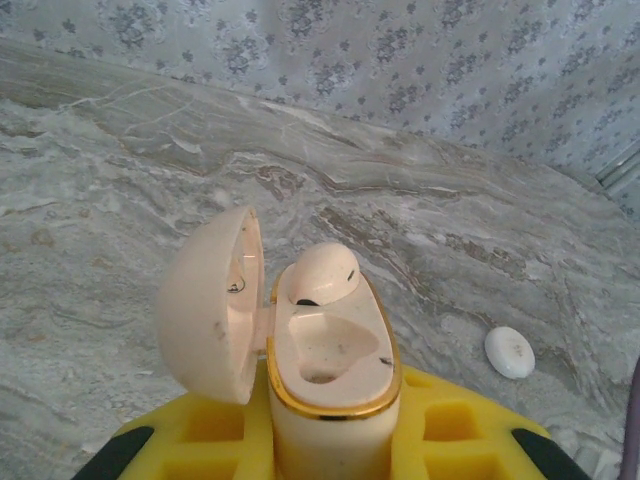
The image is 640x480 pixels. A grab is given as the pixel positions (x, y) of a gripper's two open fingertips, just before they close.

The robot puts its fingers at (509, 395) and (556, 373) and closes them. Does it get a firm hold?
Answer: No

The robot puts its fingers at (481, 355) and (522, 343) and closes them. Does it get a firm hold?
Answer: Yes

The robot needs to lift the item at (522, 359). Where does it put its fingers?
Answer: [[484, 322], [528, 390]]

